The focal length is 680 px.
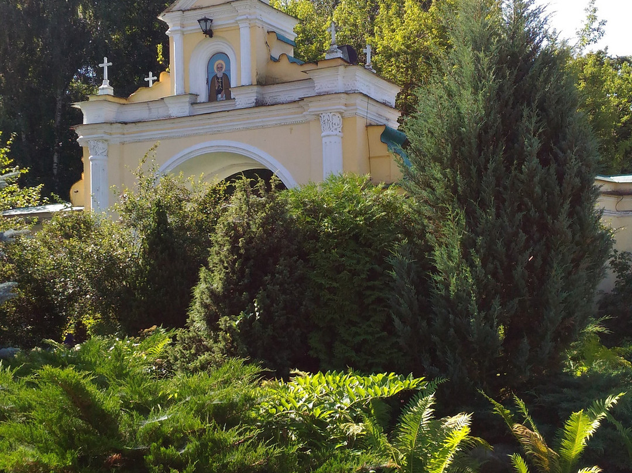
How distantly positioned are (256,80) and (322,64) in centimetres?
166

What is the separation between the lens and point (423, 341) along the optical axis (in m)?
5.36

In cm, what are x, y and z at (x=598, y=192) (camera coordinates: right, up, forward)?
(223, 35, 538)

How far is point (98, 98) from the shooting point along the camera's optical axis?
1358 centimetres

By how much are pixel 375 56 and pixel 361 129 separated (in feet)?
32.2

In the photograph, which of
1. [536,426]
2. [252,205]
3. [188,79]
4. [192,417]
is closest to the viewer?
[192,417]

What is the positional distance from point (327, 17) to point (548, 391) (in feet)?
74.0

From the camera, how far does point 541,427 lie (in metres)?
4.90

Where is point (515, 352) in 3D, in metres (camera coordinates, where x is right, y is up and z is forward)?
(1.50, -0.87, 5.12)

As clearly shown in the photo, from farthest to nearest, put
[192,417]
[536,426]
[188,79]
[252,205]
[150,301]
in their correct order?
[188,79] → [150,301] → [252,205] → [536,426] → [192,417]

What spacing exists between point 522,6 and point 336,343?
10.3 feet

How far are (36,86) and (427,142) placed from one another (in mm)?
20658

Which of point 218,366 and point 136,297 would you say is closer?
point 218,366

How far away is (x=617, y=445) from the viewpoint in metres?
4.66

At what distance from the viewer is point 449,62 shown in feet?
18.8

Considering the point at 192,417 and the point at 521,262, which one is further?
the point at 521,262

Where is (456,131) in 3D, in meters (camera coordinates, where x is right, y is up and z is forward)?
(1.10, 0.82, 5.34)

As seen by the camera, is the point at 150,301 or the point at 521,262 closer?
the point at 521,262

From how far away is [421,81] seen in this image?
1970 centimetres

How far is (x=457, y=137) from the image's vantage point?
5328mm

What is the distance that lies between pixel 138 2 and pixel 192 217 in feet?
62.6

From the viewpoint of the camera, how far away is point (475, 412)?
4.98 m

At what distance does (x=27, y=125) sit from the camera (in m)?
22.6
